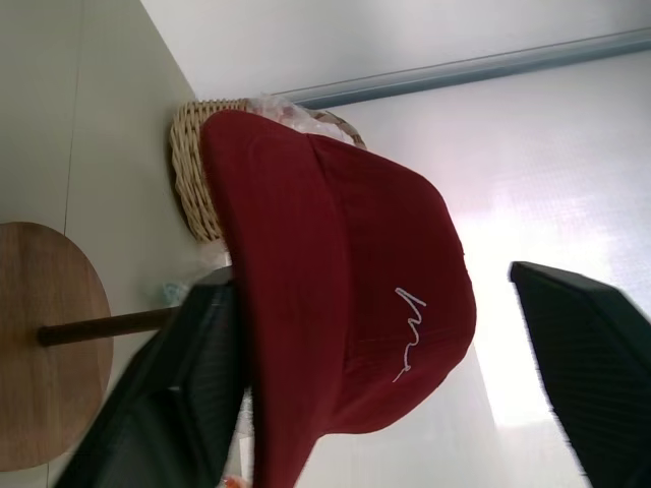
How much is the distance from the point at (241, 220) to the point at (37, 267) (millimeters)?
Estimated: 150 millimeters.
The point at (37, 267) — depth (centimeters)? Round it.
18 centimeters or so.
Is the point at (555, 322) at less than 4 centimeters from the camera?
No.
